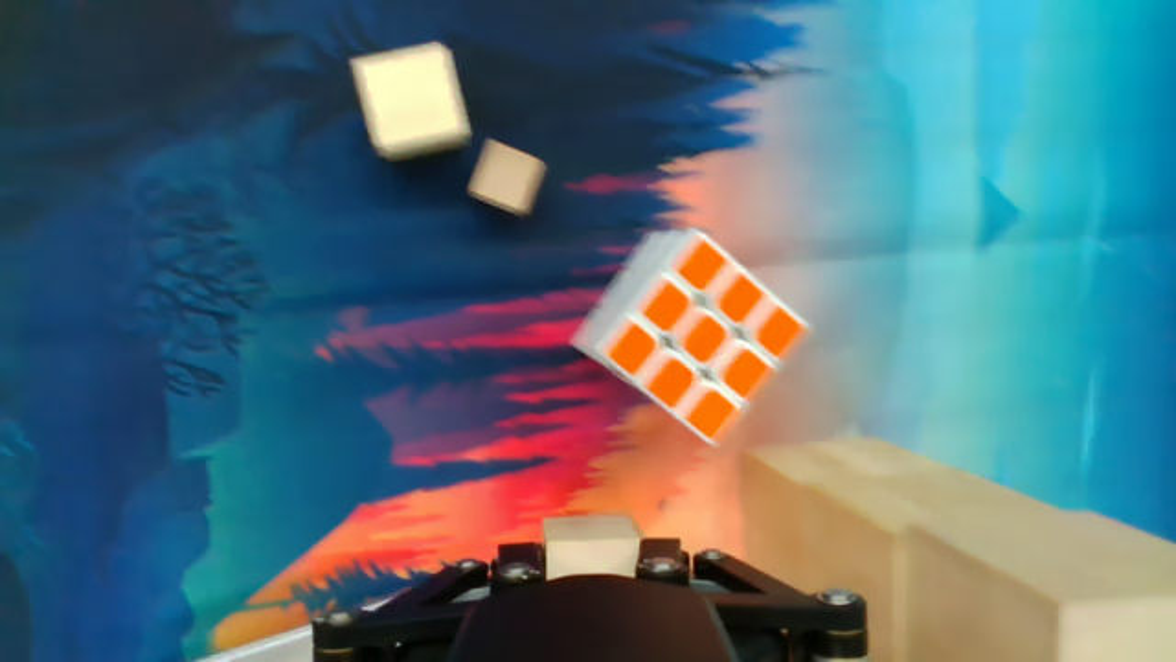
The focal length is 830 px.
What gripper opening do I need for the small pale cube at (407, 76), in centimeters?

It's about 3.4 centimeters across.

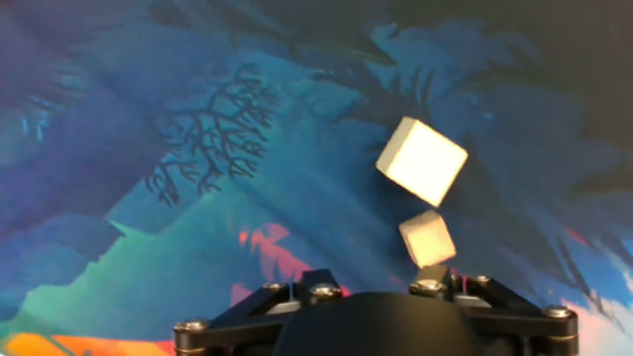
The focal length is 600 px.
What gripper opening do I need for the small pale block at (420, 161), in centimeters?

It's about 3.8 centimeters across.

